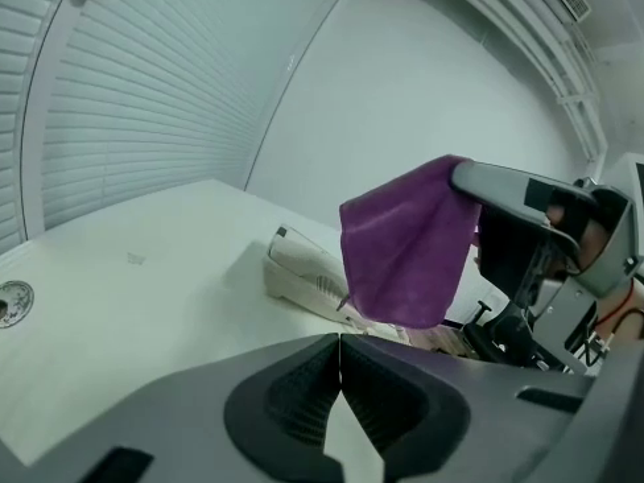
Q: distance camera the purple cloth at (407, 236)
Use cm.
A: 17.2 centimeters
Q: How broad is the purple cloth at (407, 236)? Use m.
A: 0.116 meters
